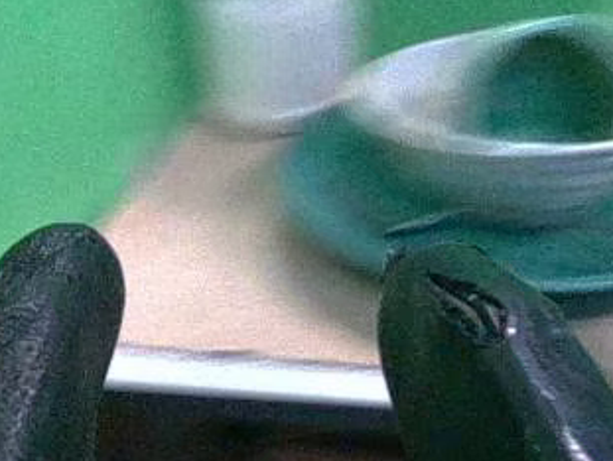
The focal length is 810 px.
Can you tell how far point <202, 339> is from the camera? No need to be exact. Approx. 359 mm
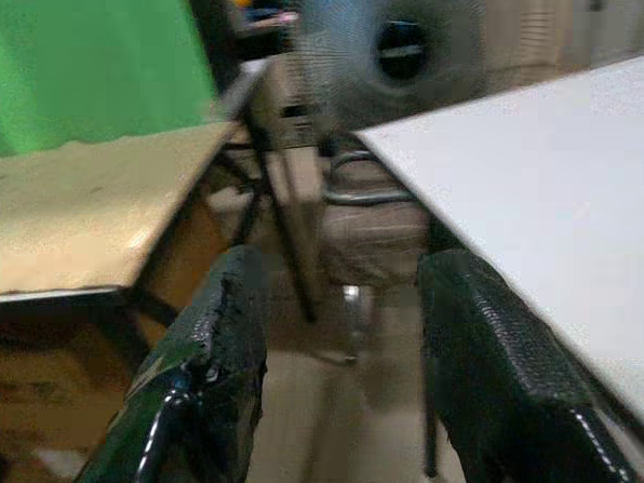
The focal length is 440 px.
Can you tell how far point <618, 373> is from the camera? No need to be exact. Approx. 195 mm
